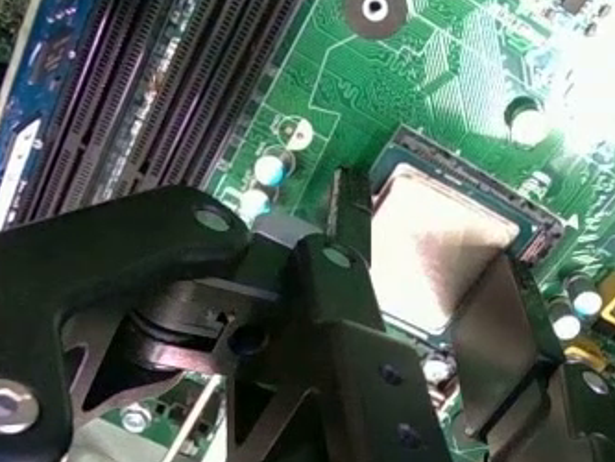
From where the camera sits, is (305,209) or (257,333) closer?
(257,333)

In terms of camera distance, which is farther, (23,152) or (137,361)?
(23,152)

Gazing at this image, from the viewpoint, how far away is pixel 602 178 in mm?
152

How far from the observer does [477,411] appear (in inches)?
5.35

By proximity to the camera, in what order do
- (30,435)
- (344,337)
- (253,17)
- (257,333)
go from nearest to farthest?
1. (30,435)
2. (344,337)
3. (257,333)
4. (253,17)

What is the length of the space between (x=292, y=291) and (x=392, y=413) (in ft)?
0.112

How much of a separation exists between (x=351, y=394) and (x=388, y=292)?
0.079 meters

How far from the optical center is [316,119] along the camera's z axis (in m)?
0.153

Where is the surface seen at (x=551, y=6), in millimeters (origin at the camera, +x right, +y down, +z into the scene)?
(46, -42, 138)

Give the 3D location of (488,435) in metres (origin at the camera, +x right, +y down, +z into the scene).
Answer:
(0.034, 0.038, 0.132)

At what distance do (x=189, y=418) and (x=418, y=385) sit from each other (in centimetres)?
10.7

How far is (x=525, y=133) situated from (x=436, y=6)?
0.101 feet

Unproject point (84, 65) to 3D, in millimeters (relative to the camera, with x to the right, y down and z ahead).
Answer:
(-42, -31, 145)

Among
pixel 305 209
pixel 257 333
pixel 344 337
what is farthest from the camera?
pixel 305 209

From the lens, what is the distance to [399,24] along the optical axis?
14.3 cm

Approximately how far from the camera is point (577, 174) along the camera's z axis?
0.152 meters

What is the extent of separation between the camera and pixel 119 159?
15.6 cm

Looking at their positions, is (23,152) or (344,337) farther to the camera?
(23,152)

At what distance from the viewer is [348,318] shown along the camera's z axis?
10.1 centimetres

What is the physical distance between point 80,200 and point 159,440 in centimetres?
7.4

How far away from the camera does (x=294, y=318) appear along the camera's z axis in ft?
0.350

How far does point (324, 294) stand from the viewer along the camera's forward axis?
4.15 inches

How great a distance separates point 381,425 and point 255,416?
34 millimetres
